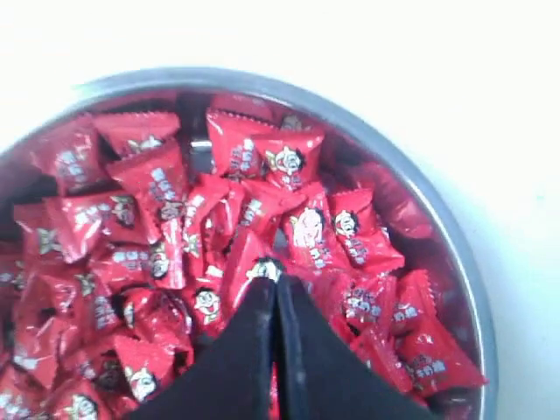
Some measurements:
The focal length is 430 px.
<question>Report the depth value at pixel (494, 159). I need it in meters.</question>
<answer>Roughly 0.210 meters from the viewpoint.</answer>
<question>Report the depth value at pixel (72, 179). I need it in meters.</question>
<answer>Roughly 0.169 meters from the viewpoint.</answer>
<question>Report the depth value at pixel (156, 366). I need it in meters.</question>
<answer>Roughly 0.169 meters from the viewpoint.</answer>
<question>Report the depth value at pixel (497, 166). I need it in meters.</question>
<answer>Roughly 0.210 meters from the viewpoint.</answer>
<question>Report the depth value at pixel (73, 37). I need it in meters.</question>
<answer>Roughly 0.190 meters from the viewpoint.</answer>
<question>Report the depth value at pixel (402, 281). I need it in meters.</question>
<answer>Roughly 0.186 meters from the viewpoint.</answer>
